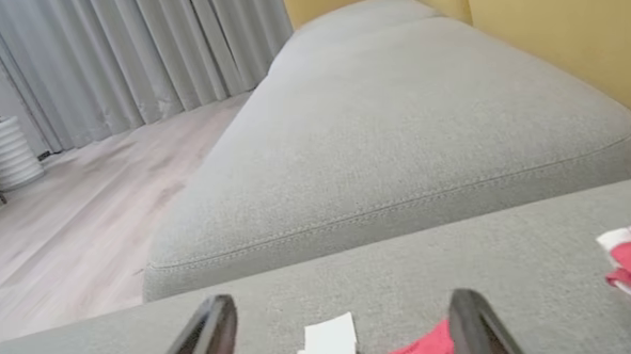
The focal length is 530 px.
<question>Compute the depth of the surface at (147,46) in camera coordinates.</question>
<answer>3.65 metres</answer>
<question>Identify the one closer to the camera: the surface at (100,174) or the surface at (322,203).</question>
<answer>the surface at (322,203)</answer>
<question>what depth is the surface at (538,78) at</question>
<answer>0.64 metres</answer>
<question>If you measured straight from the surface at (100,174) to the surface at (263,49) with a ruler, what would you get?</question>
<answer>1.40 metres</answer>
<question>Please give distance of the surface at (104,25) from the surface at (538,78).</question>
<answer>3.49 metres</answer>
